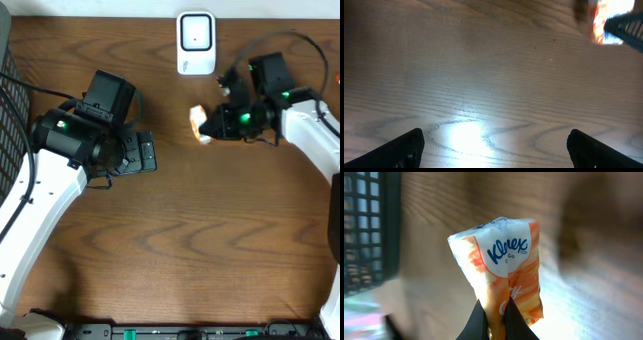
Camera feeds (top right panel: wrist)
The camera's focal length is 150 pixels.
Query: Determine the lateral and vertical displacement of the end effector required to align it with the pack located at [603, 22] in the end effector's frame. Measure in centimeters. Answer in a sentence.
Result: Slide 15.0 centimeters right and 5.8 centimeters up.
Query: How far forward along the gripper's axis does the pack located at [603, 22] sit relative to the gripper's fingertips in centimeters? Answer in a sentence.
Result: That'd be 15.3 centimeters.
